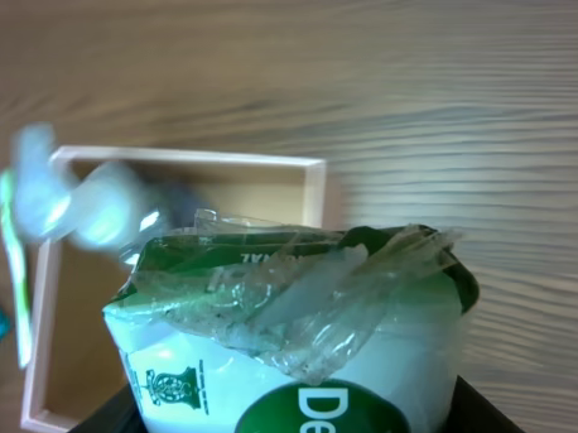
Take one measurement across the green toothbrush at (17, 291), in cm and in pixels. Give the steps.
Real span ≈ 18.7 cm
Endpoints: (1, 172), (27, 364)
Span in the image = √((27 - 1)² + (364 - 172)²) = 194 px
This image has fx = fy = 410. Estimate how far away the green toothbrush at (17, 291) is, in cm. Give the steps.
Distance = focal length · real span / span in the image = 410 · 18.7 / 194 = 39.5 cm
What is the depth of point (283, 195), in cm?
34.4
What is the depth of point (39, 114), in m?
0.411
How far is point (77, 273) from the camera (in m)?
0.301
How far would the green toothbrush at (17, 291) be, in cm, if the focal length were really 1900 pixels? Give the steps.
Distance = focal length · real span / span in the image = 1900 · 18.7 / 194 = 183.1 cm
